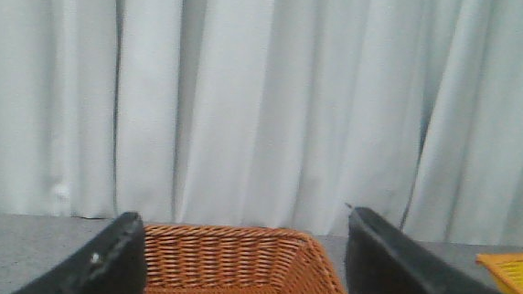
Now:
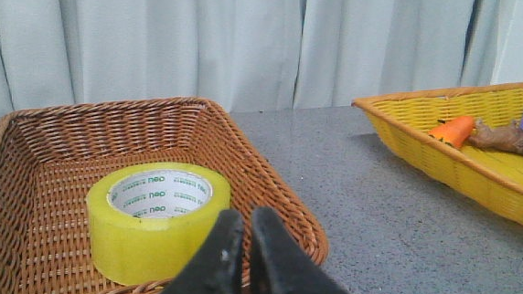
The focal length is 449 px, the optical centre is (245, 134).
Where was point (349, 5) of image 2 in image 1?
[476, 135]
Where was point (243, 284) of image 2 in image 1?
on the gripper
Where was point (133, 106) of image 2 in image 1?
[230, 234]
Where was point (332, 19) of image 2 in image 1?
[455, 150]
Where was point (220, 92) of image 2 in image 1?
[320, 212]
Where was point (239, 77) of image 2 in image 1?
[342, 200]
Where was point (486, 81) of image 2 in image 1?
out of view
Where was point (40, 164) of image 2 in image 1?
hidden
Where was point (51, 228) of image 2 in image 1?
out of view
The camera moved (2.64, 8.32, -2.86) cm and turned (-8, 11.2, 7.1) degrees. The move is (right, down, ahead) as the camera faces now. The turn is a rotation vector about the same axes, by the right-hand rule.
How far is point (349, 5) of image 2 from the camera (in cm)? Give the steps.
Same point in image 1: (476, 135)
Lens distortion: small
Without the rotation = (476, 135) rotated by (8, -11.2, -7.1) degrees = (371, 52)
Parallax in y = 52 − 5 = 47 px
Pixels from centre = 52 − 134 = -82 px
Depth = (focal length × move down − pixels from centre × move ahead) ÷ parallax = (449 × 8.32 − (-82) × (-2.86)) ÷ 47 = (3735.68 − 234.52) ÷ 47 = 3501.16 ÷ 47 = 74.5 cm
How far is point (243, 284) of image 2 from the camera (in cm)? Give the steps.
Same point in image 1: it moves with the camera, so can't triangulate
Estimated depth ≈ 7.4 cm
